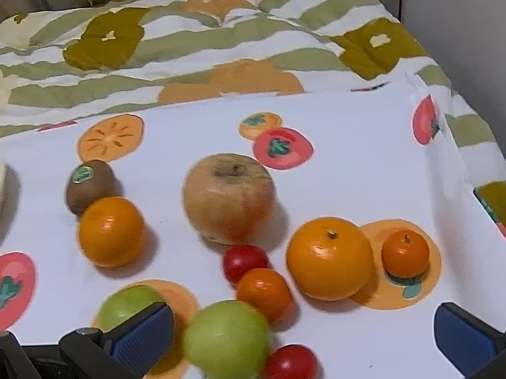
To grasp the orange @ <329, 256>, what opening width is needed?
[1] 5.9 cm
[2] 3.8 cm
[1]
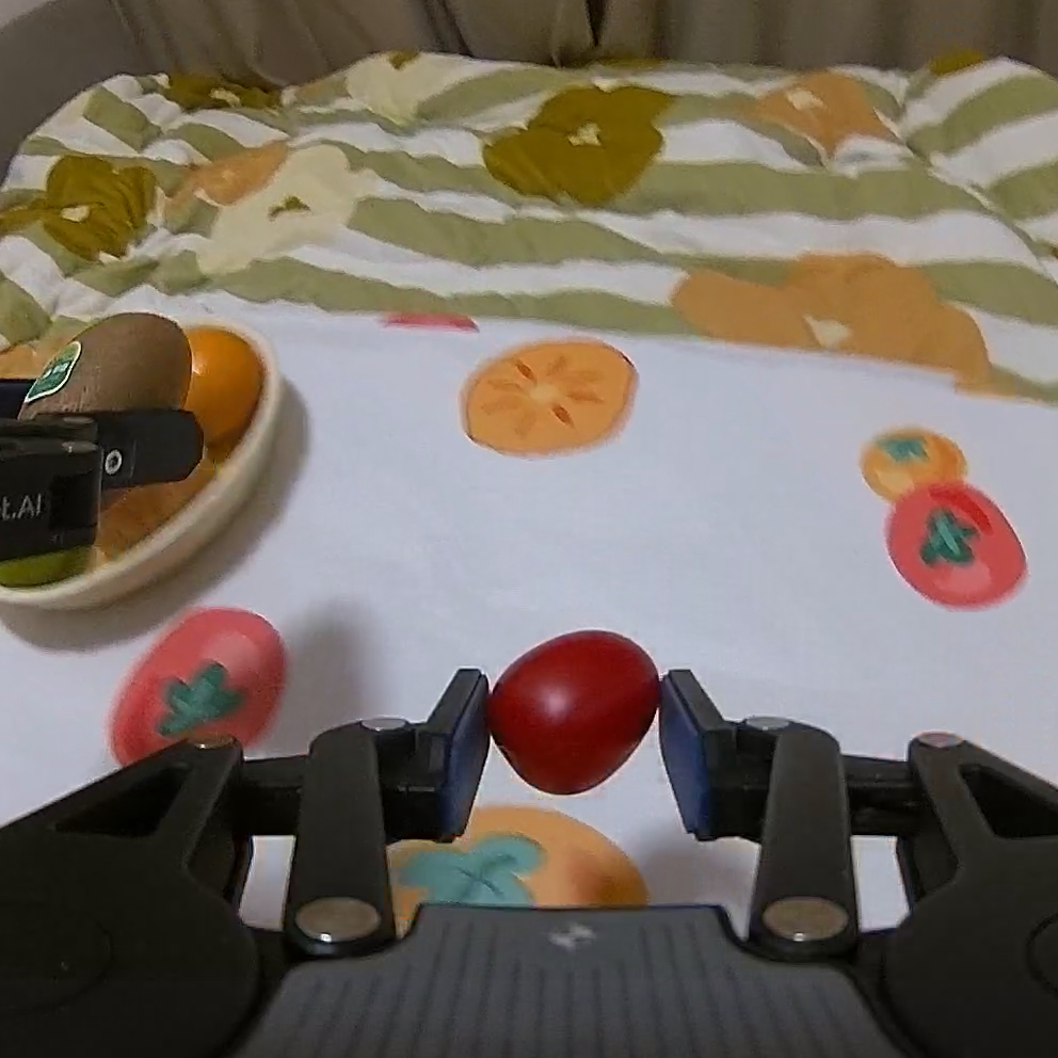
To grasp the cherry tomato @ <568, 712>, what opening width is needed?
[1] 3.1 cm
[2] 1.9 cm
[1]
